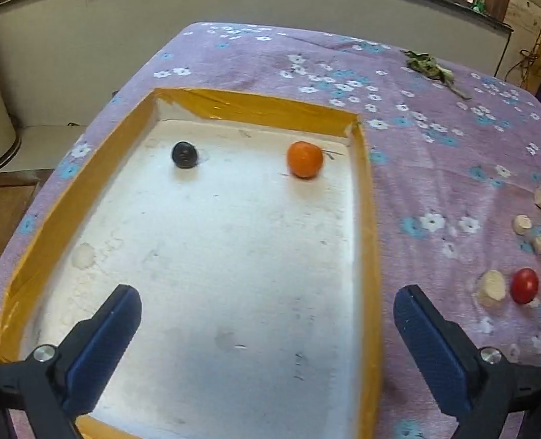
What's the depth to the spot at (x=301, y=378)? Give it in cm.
That's 17.9 centimetres.
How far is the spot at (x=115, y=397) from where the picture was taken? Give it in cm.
15.6 centimetres from the camera.
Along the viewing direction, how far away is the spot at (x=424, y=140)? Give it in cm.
Somewhere near 35.5 centimetres.
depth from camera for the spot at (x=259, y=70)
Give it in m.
About 0.424 metres from the camera.
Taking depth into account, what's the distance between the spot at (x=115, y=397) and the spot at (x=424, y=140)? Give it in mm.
The distance is about 414 millimetres.
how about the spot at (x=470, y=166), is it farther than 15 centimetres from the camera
Yes.
